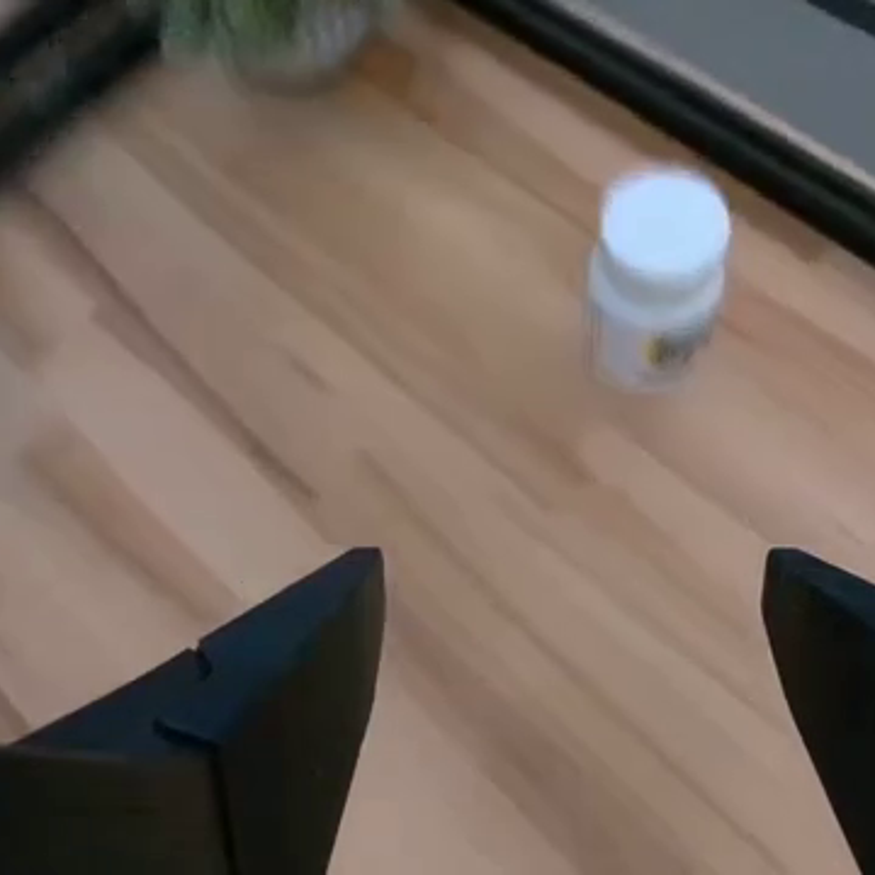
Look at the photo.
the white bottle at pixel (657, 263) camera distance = 26.1 centimeters
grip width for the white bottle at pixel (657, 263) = 4.6 centimeters
